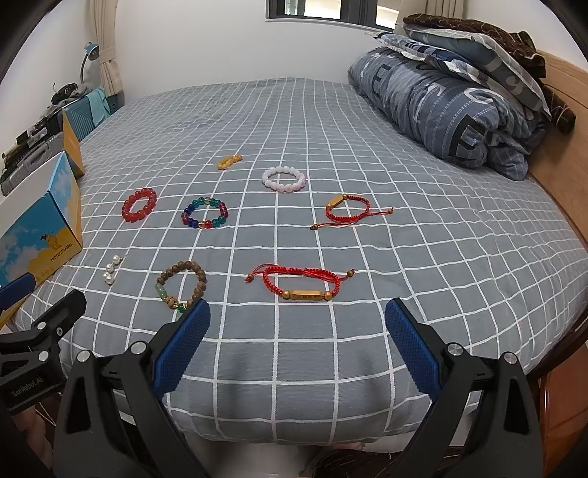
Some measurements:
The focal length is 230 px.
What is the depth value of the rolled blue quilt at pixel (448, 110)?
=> Depth: 0.393 m.
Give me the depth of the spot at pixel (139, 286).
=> The spot at pixel (139, 286) sits about 0.197 m away.
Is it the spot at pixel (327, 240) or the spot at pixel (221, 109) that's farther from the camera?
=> That would be the spot at pixel (221, 109).
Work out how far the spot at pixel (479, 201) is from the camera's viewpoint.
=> That's 0.335 m.
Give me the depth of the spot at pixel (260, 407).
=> It's roughly 0.136 m from the lens.
